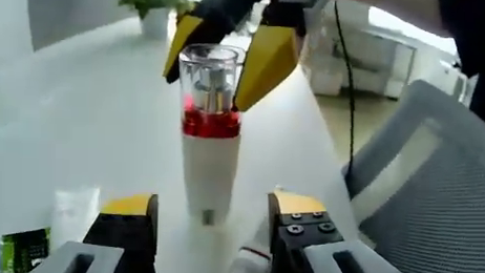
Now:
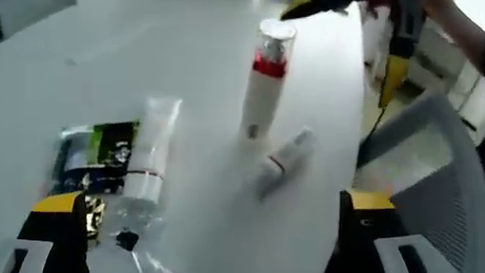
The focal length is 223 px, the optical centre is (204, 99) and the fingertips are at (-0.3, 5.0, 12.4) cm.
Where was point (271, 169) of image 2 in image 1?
[253, 264]
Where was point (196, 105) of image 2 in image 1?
[121, 190]
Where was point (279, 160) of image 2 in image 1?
[259, 247]
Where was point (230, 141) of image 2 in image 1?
[179, 233]
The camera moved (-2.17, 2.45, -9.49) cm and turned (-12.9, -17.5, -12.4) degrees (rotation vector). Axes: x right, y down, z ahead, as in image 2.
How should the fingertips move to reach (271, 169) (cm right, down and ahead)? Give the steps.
Match in image 1: (253, 264)
Lens distortion: too large to triangulate
Depth ≈ 24.1 cm
Right of the camera ≈ 7.7 cm
Down from the camera ≈ 8.0 cm
Offset = (right, down, depth) - fingertips = (7.7, 8.0, 24.1) - (-0.3, 5.0, 12.4) = (8.0, 3.0, 11.7) cm
Between the fingers? no
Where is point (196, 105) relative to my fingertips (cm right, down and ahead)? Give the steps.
Match in image 1: (121, 190)
Lens distortion: too large to triangulate
Depth ≈ 35.8 cm
Right of the camera = (x - centre x) · depth / focal length = (196 - 204) · 35.8 / 223 = -1.3 cm
Down from the camera = (y - centre y) · depth / focal length = (105 - 99) · 35.8 / 223 = 1.0 cm
Offset = (right, down, depth) - fingertips = (-1.3, 1.0, 35.8) - (-0.3, 5.0, 12.4) = (-1.0, -4.0, 23.4) cm
Between the fingers? no
